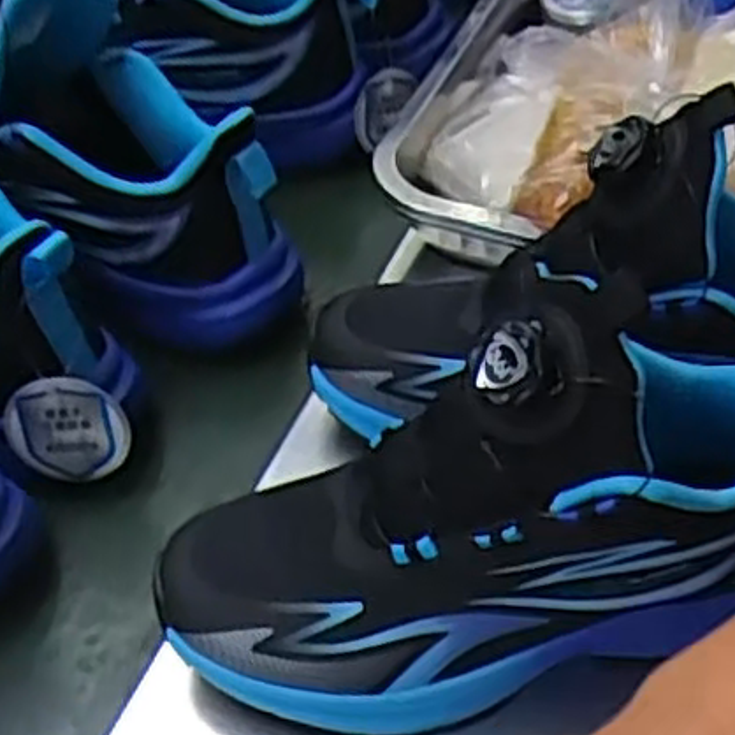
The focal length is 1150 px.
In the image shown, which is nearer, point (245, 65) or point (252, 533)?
point (252, 533)

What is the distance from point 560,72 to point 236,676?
338mm

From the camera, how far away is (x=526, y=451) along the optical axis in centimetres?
36.2

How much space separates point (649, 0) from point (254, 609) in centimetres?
39.1

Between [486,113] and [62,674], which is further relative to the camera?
[486,113]

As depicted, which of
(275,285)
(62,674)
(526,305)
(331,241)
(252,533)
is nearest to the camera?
(526,305)

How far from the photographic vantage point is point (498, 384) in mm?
348

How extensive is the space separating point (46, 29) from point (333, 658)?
0.32 meters

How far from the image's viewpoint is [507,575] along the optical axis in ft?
1.23

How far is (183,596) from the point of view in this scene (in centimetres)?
39.8

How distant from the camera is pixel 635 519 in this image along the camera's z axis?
355mm

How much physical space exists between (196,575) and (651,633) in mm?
164

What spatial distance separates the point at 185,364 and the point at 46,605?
140mm

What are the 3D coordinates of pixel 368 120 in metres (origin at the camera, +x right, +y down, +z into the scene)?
(0.003, -0.135, 0.663)

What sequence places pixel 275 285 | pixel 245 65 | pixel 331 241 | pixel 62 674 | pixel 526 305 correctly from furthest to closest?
pixel 331 241 > pixel 245 65 > pixel 275 285 > pixel 62 674 > pixel 526 305

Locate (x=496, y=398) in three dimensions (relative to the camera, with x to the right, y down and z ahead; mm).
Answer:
(39, 9, 347)

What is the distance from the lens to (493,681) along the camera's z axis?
1.308 ft

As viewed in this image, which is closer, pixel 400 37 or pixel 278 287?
pixel 278 287

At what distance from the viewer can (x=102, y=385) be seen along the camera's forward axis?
0.50 metres

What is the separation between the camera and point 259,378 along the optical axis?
58.1 centimetres

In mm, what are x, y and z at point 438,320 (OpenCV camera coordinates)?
(30, -18, 473)

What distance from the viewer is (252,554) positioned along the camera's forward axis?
0.40 metres

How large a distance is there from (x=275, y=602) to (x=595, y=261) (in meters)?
0.17
